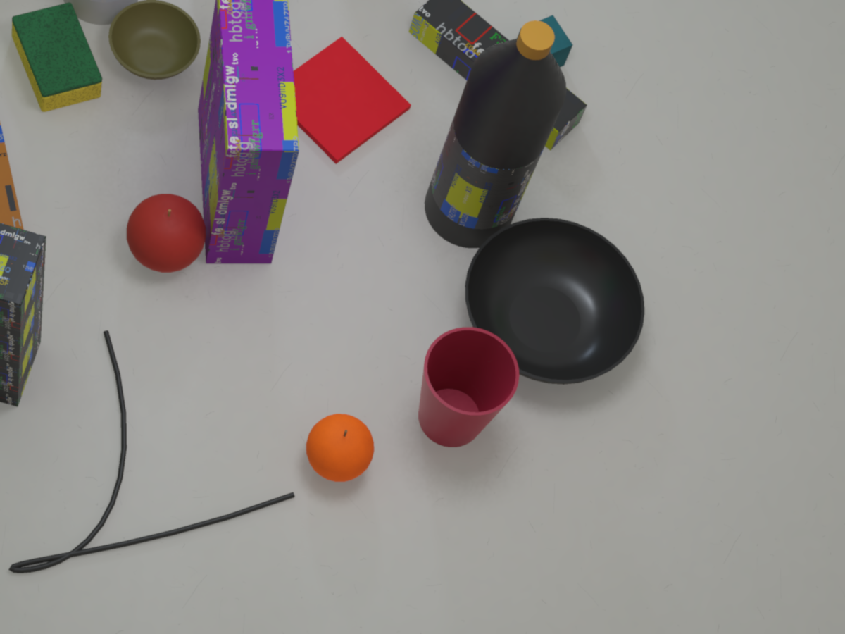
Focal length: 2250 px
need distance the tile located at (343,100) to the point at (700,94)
0.37 m.
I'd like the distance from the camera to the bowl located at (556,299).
2.18 m.
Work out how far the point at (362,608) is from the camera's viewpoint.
2.01 m.
